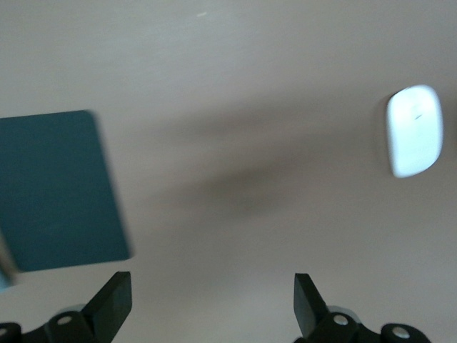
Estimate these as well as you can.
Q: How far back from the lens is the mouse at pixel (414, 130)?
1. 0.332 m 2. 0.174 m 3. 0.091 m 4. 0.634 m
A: 1. 0.332 m
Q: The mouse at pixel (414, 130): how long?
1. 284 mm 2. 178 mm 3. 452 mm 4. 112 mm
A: 4. 112 mm
